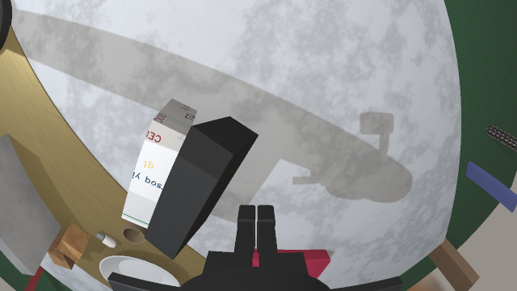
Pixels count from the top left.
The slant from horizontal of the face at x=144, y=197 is 0°.
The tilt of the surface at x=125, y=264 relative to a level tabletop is 2°.
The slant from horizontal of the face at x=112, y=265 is 30°.
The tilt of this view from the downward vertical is 27°.
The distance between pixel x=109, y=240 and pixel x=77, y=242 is 6 cm.
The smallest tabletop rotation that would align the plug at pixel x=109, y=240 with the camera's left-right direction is 46°.
